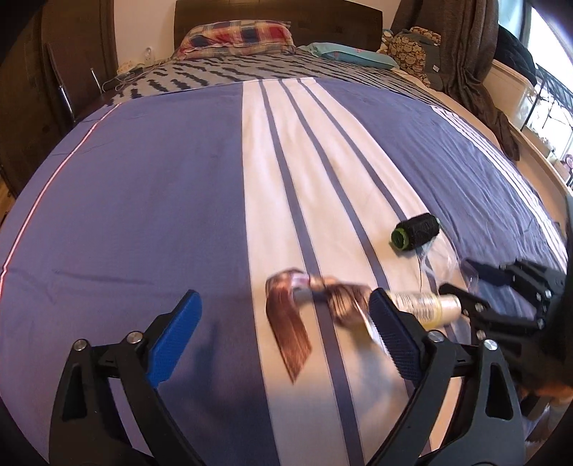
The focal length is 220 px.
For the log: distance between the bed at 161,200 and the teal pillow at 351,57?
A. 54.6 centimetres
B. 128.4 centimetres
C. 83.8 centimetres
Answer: B
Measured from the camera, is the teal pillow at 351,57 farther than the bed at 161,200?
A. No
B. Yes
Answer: B
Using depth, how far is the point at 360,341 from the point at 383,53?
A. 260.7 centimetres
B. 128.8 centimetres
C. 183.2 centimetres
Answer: C
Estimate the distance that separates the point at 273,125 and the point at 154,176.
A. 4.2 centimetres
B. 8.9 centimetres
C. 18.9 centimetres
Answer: C
